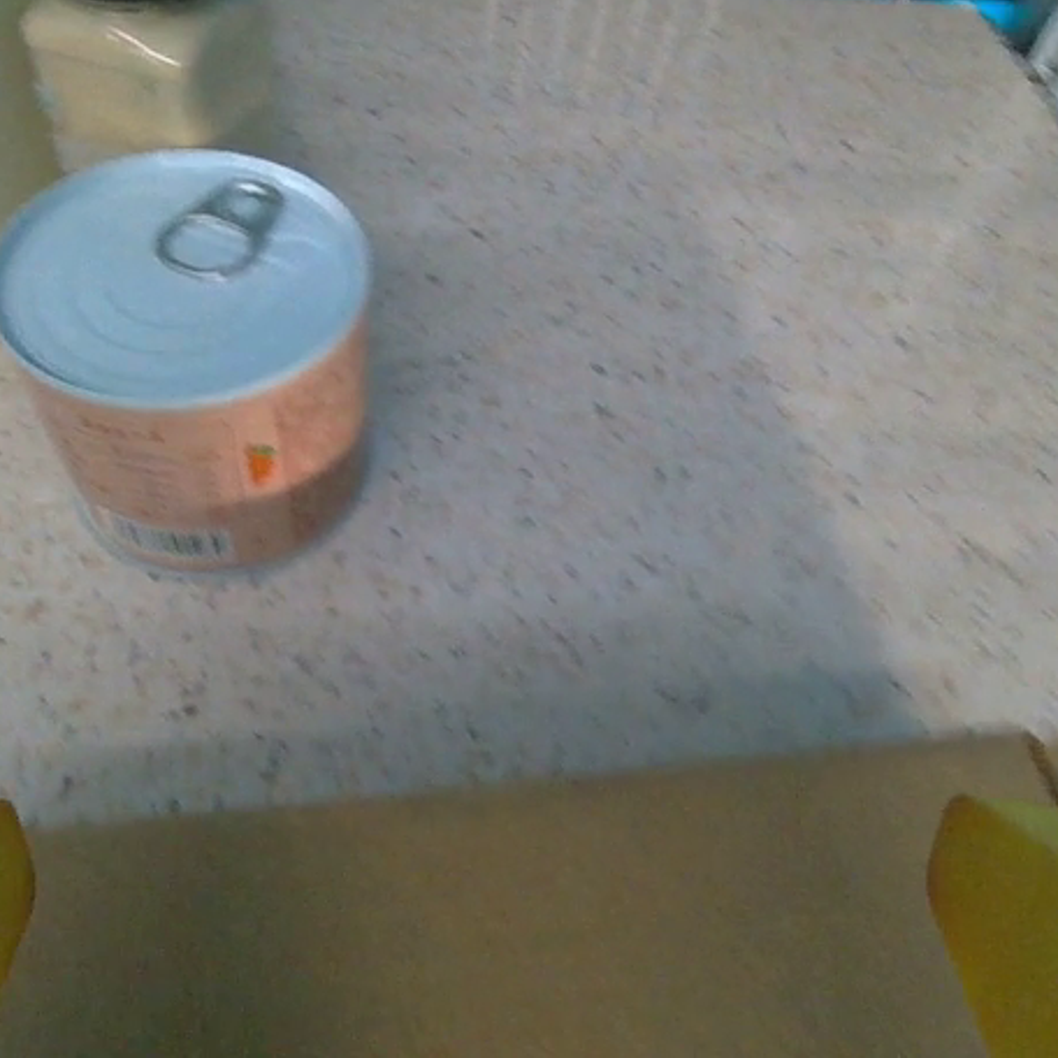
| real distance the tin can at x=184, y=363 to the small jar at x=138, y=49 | 7.2 centimetres |
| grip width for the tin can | 6.5 centimetres |
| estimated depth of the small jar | 18.6 centimetres |
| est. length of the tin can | 9.2 centimetres |
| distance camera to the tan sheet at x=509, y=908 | 14.1 centimetres |
